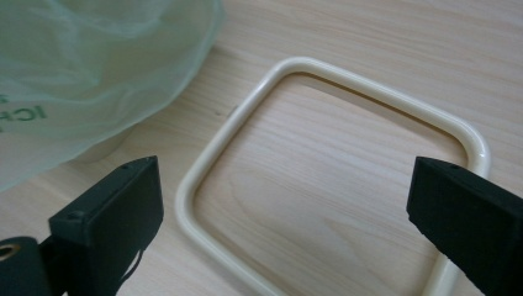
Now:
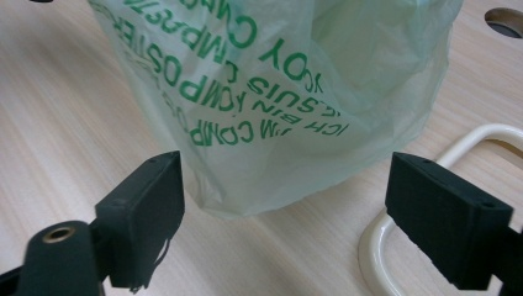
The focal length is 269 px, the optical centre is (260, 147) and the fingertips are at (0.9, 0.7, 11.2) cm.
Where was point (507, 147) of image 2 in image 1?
[315, 77]
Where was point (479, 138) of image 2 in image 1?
[278, 75]
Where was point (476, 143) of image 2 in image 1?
[279, 79]
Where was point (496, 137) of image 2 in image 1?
[299, 69]
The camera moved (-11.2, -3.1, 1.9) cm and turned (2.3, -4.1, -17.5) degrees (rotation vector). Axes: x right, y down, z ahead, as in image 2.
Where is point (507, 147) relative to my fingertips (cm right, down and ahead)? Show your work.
Same point in image 1: (315, 77)
Lens distortion: small
Without the rotation = (315, 77) rotated by (-2.3, 4.1, 17.5) degrees = (352, 110)
Shift in x = 352 - 507 = -155 px
Pixels from centre = 352 - 260 = 92 px
Depth = (focal length * move right - pixels from centre * move ahead) / shift = (269 * (-11.2) - 92 * 1.9) / (-155) = (-3012.8 - 174.8) / (-155) = -3187.6 / (-155) = 20.6 cm
Right of the camera ≈ 19.1 cm
Down from the camera ≈ 0.0 cm
Offset = (right, down, depth) - fingertips = (19.1, 0.0, 20.6) - (0.9, 0.7, 11.2) = (18.2, -0.7, 9.4) cm
Between the fingers? no
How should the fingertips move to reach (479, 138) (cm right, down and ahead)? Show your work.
Same point in image 1: (278, 75)
Lens distortion: small
Without the rotation = (278, 75) rotated by (-2.3, 4.1, 17.5) degrees = (316, 97)
Shift in x = 316 - 479 = -163 px
Pixels from centre = 316 - 260 = 56 px
Depth = (focal length * move right - pixels from centre * move ahead) / shift = (269 * (-11.2) - 56 * 1.9) / (-163) = (-3012.8 - 106.4) / (-163) = -3119.2 / (-163) = 19.1 cm
Right of the camera ≈ 15.7 cm
Down from the camera ≈ -0.6 cm
Offset = (right, down, depth) - fingertips = (15.7, -0.6, 19.1) - (0.9, 0.7, 11.2) = (14.8, -1.3, 7.9) cm
Between the fingers? no
